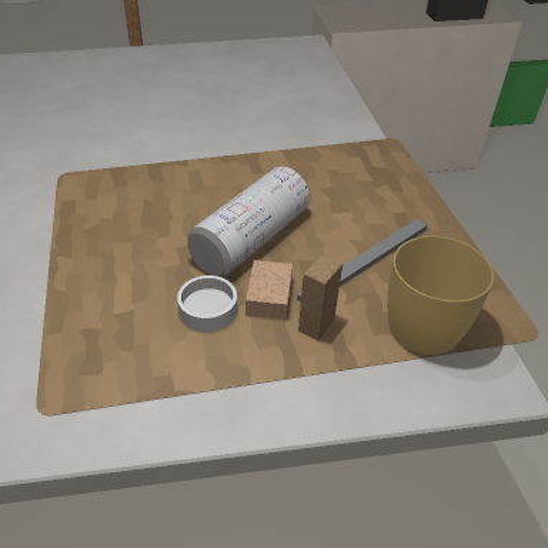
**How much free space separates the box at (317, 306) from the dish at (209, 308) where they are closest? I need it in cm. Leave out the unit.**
5.6

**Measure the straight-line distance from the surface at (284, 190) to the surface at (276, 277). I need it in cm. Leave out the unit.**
9.8

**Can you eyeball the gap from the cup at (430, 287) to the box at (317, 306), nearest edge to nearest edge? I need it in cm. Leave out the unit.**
3.8

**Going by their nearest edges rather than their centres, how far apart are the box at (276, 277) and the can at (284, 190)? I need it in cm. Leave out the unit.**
0.8

